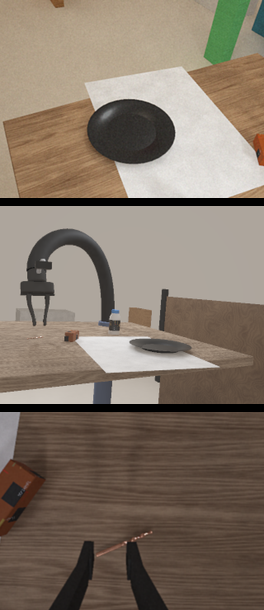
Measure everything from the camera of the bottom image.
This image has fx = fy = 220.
Pixel (195, 471) vs the box at (5, 499): is the first one nearer the camera? Answer in JSON.
Answer:
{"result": false}
Work out how far pixel (146, 516) is from the camera's viewpoint. (in millimetres) No need to be exact. Answer in JSON.
Answer:
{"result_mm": 225}
how far between pixel (199, 448) and the box at (5, 499)
(in millimetres) No need to be exact. Answer in JSON.
Answer:
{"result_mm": 190}
what is distance between pixel (104, 462) and pixel (146, 516)
(in millimetres) No need to be exact. Answer in JSON.
Answer:
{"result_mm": 69}
Let me know the depth of pixel (120, 504). (in millimetres) No need to be exact. Answer in JSON.
Answer:
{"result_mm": 222}
Please report the distance between the lens and pixel (104, 462). (in millimetres) No need to be exact. Answer in JSON.
Answer:
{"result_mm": 219}
Say the depth of pixel (70, 501). (in millimetres) No need to be exact. Answer in JSON.
Answer:
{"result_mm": 219}
